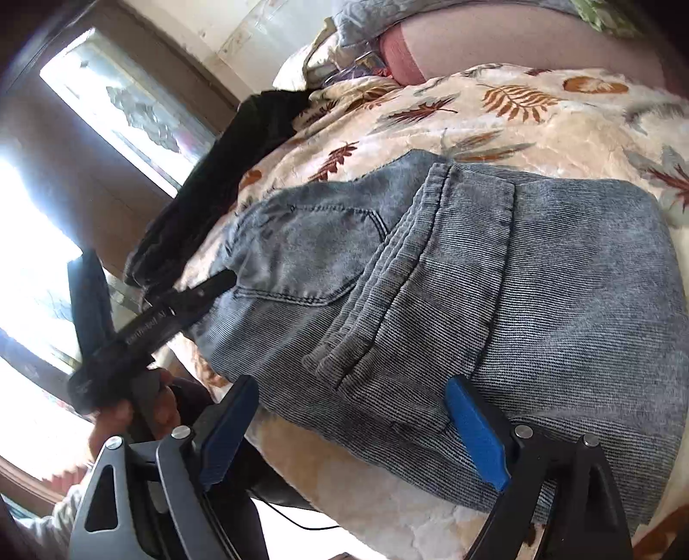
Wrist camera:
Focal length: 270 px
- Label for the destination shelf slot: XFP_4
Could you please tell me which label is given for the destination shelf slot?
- The label for the destination shelf slot is XFP_4.
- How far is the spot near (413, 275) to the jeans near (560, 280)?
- 3.4 inches.
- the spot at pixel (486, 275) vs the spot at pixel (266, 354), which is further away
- The spot at pixel (266, 354).
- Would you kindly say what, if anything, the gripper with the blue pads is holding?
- The gripper with the blue pads does not appear to be holding anything, as its jaws are apart.
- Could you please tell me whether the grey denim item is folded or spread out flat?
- The grey denim item is folded.
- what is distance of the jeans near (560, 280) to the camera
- 4.2 inches.
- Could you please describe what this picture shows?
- A gripper with blue pads reaches toward grey denim clothing on a leaf-patterned cover, while a hand holds another black device at the left near bright windows.
